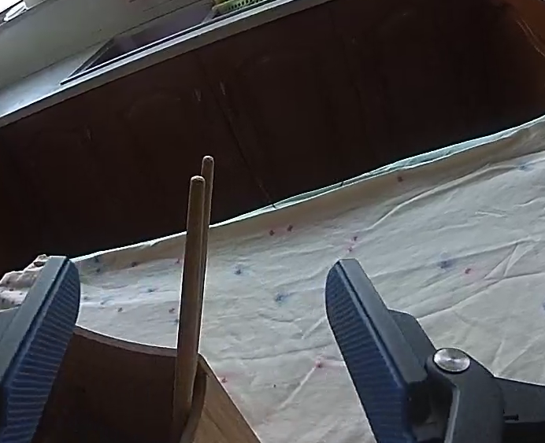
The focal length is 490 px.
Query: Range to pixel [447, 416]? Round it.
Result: Pixel [447, 416] sits about 7 cm away.
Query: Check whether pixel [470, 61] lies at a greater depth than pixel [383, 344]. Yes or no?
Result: Yes.
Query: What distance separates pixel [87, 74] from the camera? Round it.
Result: About 126 cm.
